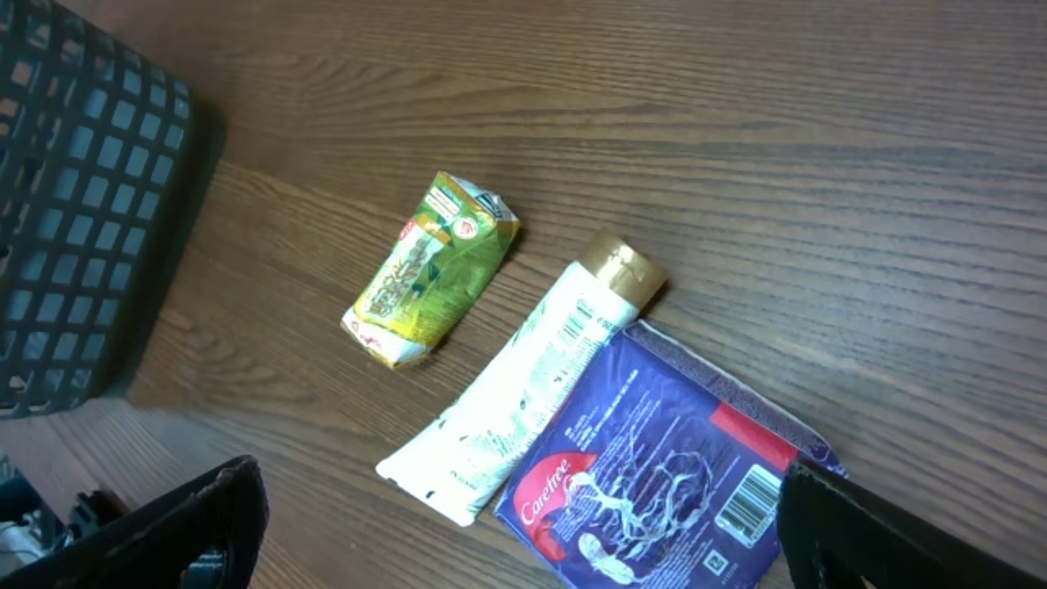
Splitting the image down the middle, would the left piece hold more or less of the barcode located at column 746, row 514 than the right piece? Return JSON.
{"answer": "less"}
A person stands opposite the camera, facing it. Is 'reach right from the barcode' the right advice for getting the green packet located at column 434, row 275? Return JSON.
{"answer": "yes"}
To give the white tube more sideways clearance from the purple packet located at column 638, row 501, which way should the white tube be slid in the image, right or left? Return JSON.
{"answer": "left"}
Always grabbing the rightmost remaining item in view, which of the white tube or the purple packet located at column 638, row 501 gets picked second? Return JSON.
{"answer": "the white tube"}
